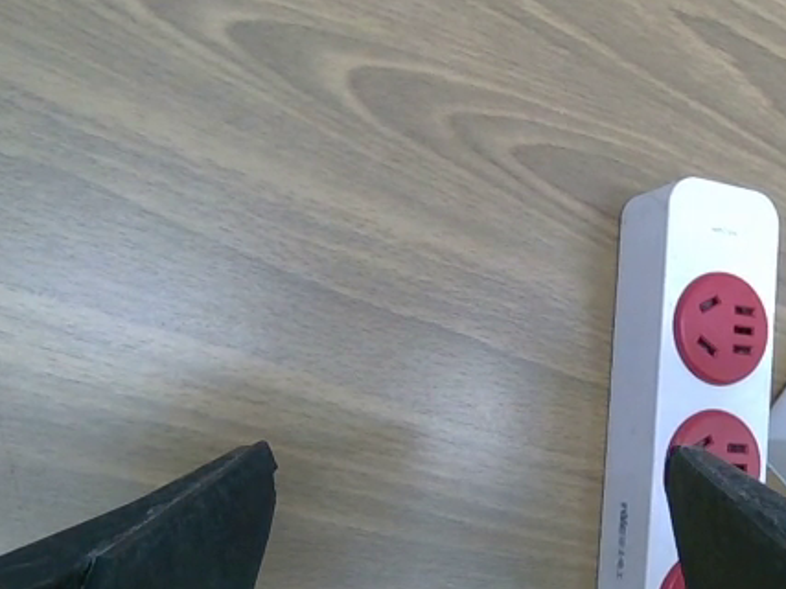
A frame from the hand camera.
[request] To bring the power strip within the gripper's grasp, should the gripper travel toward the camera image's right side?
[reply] Yes.
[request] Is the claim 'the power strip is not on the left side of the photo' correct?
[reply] Yes.
